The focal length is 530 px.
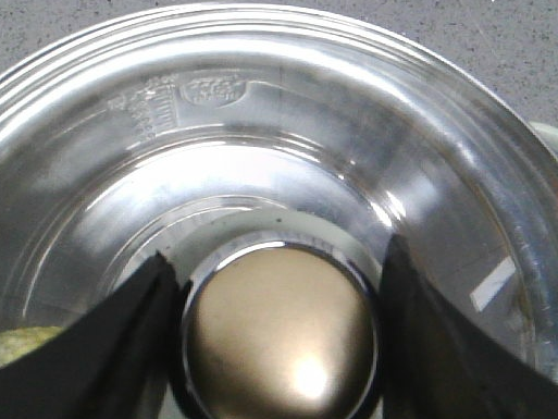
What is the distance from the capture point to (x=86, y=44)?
18.0 centimetres

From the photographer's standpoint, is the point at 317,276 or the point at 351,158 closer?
the point at 317,276

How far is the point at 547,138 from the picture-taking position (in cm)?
21.8

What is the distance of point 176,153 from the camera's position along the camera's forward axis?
243 millimetres

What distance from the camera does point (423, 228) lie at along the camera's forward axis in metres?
0.225

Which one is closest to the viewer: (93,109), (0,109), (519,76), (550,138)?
(0,109)

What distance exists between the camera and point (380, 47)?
196mm

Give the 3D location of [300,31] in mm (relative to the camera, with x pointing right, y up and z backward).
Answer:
(8, 67, -196)

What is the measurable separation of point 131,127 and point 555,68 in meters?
0.301

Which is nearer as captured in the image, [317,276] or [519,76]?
[317,276]

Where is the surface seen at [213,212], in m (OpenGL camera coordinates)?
(-0.033, -0.002, -0.269)

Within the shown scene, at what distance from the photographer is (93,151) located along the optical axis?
0.694 ft

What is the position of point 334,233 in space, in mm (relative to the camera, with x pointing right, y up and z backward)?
(13, -5, -123)

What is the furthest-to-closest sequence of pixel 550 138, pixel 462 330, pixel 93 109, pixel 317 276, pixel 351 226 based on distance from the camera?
pixel 351 226 > pixel 550 138 > pixel 93 109 > pixel 317 276 > pixel 462 330

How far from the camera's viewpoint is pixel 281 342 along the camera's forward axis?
10.6 cm

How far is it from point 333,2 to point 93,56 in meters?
0.221

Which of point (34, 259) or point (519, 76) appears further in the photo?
point (519, 76)

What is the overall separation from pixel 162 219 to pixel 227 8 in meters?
0.113

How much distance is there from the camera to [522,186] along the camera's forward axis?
191 mm

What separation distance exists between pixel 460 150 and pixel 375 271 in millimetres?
93

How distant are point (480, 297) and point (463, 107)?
7.4 cm

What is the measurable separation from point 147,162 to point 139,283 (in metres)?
0.147

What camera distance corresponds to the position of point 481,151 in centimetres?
19.6
